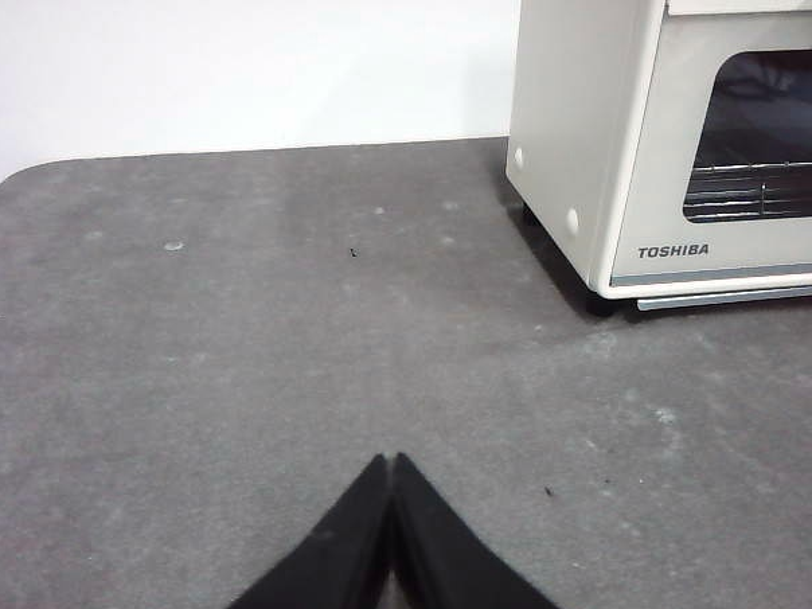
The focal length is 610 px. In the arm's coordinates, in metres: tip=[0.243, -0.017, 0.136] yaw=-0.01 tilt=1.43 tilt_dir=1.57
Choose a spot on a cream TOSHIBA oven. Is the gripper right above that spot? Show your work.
Cream TOSHIBA oven: at (660, 151)
Going straight down, the gripper lands: below the image
Gap right in the image ≈ 0.136 m
Gap up in the image ≈ 0.222 m
Image right, in the arm's axes = (cos(yaw), sin(yaw)) = (cos(-0.01), sin(-0.01)) = (1.000, -0.010)
Image up, in the arm's axes = (-sin(yaw), cos(yaw)) = (0.010, 1.000)
Move = gap right · image right + gap up · image up = 0.136 · (1.000, -0.010) + 0.222 · (0.010, 1.000) = (0.138, 0.221) m
Target = tip + move = (0.243, -0.017) + (0.138, 0.221) = (0.381, 0.204) m
Length of the move = √(0.138² + 0.221²) = 0.261 m
Lined up (within 0.02 m)? 0.261 ≥ 0.02, so no
